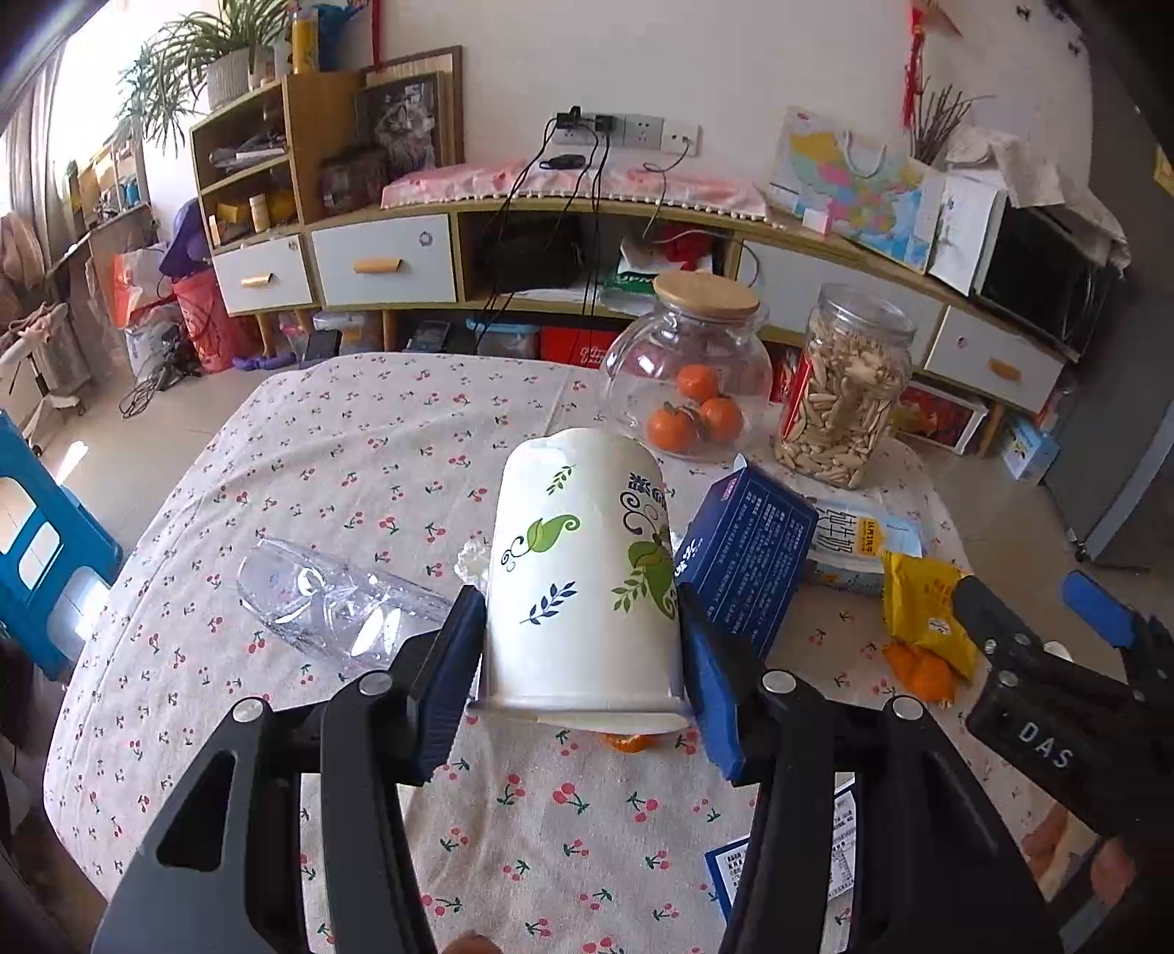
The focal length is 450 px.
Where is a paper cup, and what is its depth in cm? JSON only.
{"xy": [585, 617], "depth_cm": 9.2}
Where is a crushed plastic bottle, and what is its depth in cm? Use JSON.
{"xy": [344, 614], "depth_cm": 20.2}
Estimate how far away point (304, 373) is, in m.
0.449
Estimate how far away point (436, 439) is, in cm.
35.8
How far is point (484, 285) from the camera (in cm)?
88.0
